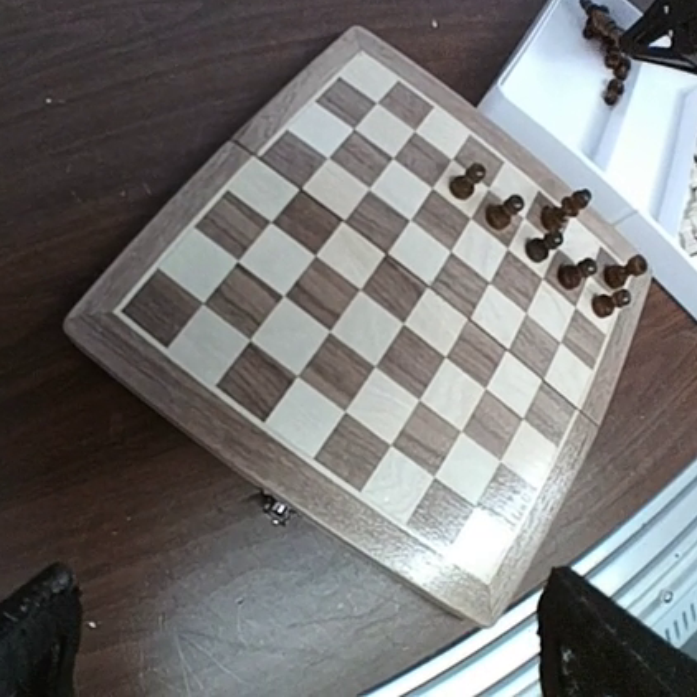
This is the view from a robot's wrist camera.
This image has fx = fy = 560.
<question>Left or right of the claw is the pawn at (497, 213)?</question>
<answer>right</answer>
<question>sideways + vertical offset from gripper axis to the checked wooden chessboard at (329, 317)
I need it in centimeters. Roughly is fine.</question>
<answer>right 1 centimeter and down 4 centimeters</answer>
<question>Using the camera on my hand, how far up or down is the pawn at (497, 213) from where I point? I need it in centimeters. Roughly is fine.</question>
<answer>up 1 centimeter</answer>
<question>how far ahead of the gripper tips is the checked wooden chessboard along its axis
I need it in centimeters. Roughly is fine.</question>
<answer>21 centimeters</answer>
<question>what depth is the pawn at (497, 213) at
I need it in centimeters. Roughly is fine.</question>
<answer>32 centimeters</answer>
